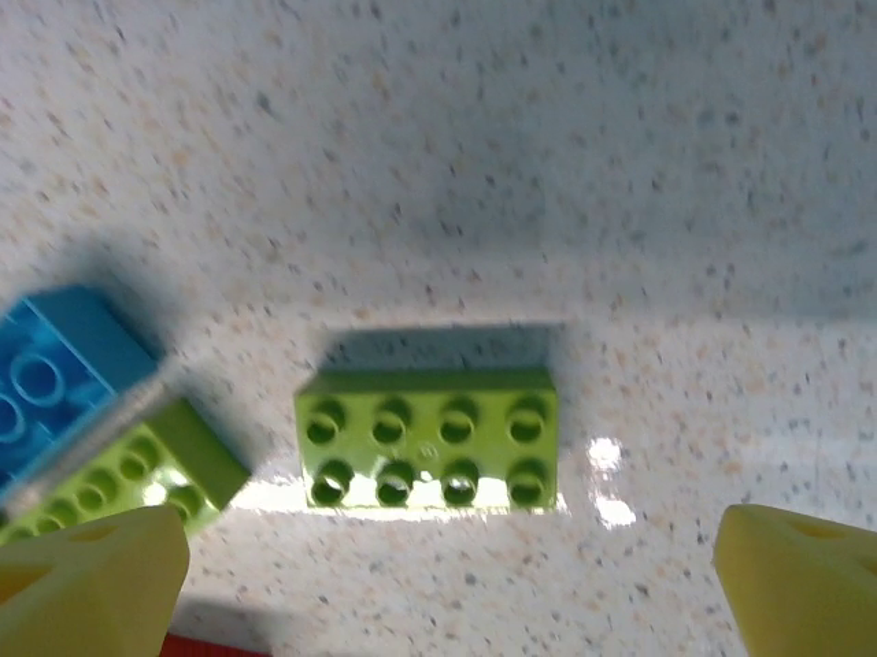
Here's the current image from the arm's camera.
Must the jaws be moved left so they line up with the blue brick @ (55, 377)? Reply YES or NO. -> YES
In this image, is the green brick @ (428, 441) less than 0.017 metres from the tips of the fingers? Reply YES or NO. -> NO
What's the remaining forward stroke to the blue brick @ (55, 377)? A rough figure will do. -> 0.05 metres
